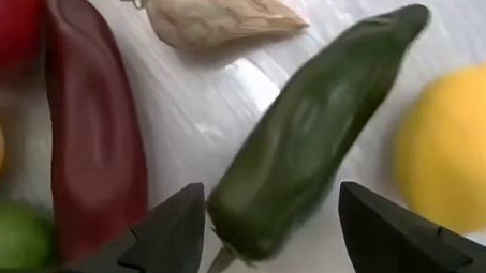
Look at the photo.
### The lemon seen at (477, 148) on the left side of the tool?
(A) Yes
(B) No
(B)

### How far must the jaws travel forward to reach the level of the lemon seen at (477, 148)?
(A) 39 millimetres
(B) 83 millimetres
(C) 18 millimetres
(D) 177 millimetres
(C)

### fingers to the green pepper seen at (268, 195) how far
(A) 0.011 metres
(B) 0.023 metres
(B)

